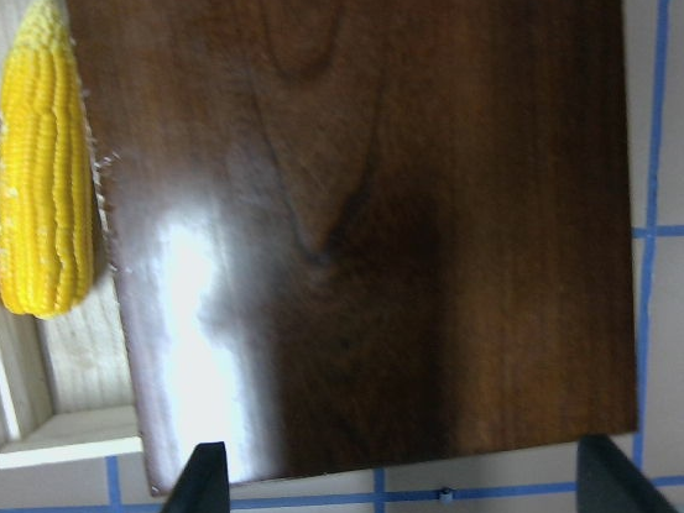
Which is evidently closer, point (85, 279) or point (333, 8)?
point (333, 8)

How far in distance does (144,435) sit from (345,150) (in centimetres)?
17.9

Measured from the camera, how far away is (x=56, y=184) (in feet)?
1.122

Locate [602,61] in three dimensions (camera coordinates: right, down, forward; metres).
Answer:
(0.128, -0.096, 0.277)

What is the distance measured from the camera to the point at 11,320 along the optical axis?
385 millimetres

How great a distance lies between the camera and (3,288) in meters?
0.358

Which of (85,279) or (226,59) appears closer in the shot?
(226,59)

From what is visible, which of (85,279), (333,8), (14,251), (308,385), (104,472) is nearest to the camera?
(333,8)

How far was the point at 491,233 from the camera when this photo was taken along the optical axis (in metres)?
0.286

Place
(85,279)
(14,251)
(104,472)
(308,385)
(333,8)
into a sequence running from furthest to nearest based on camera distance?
(104,472) > (85,279) > (14,251) > (308,385) > (333,8)

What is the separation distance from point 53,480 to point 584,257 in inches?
19.41

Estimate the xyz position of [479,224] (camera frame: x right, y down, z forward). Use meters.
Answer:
(0.069, -0.016, 0.285)

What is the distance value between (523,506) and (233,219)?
42.8 cm

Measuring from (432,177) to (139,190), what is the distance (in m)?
0.143

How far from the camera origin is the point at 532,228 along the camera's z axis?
0.941ft

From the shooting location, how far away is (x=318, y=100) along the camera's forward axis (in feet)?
0.901

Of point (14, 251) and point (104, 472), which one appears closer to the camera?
point (14, 251)

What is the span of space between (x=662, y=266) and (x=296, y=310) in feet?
1.284

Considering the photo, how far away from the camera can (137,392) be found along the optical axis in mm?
295

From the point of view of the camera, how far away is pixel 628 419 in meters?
0.306

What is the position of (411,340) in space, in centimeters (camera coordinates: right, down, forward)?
(3.5, 4.3, 29.2)

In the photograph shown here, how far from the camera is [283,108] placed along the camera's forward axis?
0.901ft

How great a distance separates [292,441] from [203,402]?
1.97 inches
